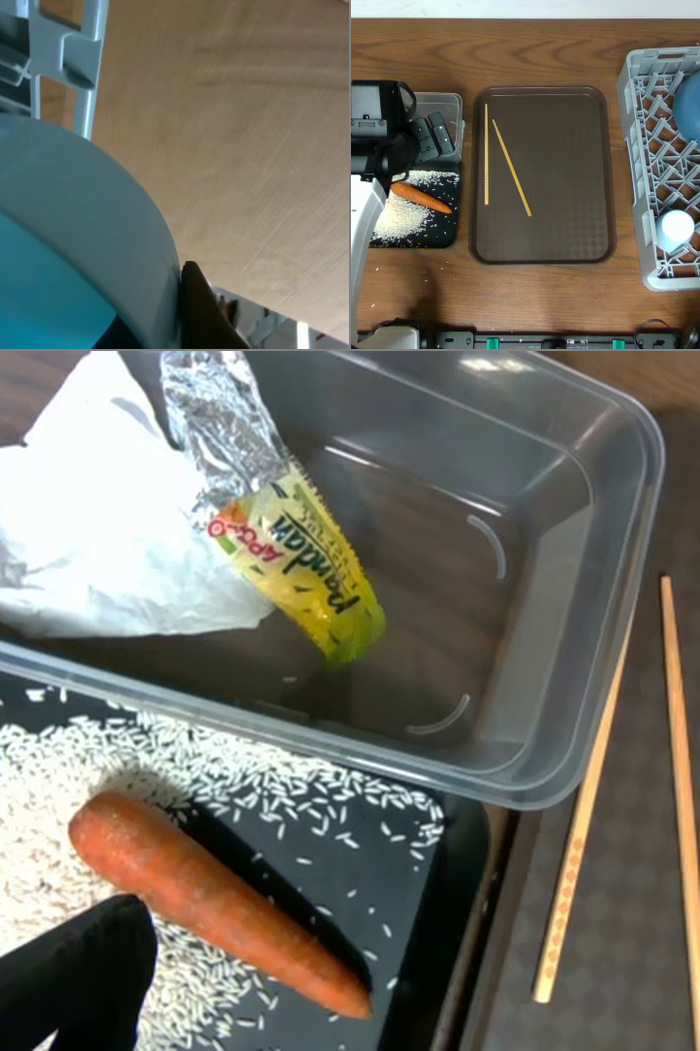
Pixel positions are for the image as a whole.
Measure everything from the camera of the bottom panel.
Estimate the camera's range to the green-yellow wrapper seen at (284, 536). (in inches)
Close to 9.4 inches.
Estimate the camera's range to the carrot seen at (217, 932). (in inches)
Close to 9.5 inches.
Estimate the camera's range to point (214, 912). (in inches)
Close to 9.4 inches.
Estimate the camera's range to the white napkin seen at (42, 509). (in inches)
Close to 10.0 inches.
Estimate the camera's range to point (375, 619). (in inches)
Close to 9.1 inches.
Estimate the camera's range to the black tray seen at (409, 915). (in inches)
Close to 10.5 inches.
